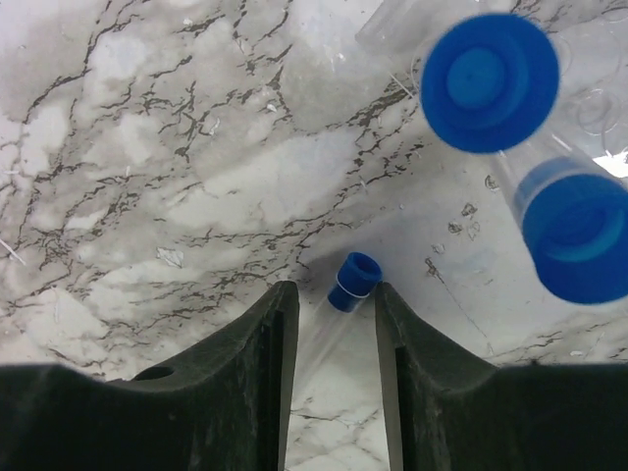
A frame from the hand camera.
Prompt: Find the true width of the blue cap at [361, 274]. [centimetres] Number only.
Response: 1.3

Prompt: What's the depth to the blue cap at [361, 274] (centimetres)? Number only.
Response: 14.4

